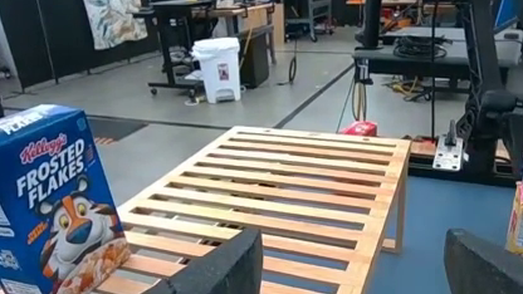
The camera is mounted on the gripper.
Q: Is the small blue cardboard cereal box seen at <19, 166> farther left than the robot hand?
A: Yes
Q: i'm wondering: would 70 mm forward leave the fingertips short of the small blue cardboard cereal box seen at <19, 166>?
A: Yes
